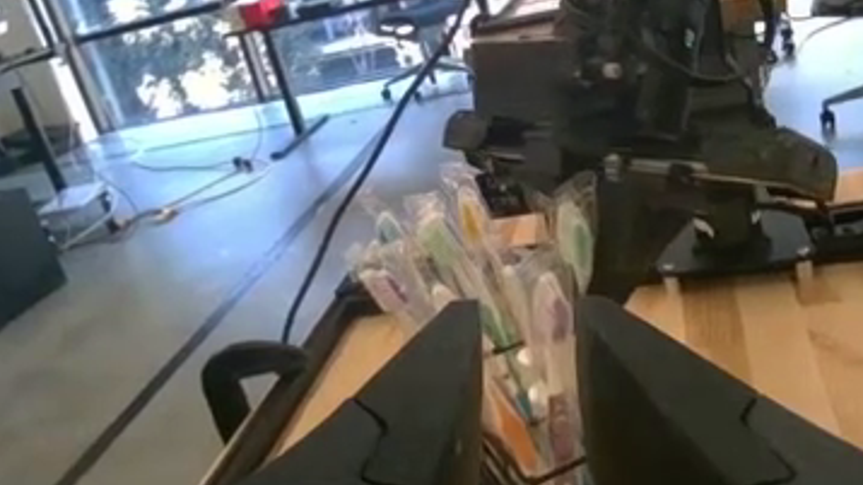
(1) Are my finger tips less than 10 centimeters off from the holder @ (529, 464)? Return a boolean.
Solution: False
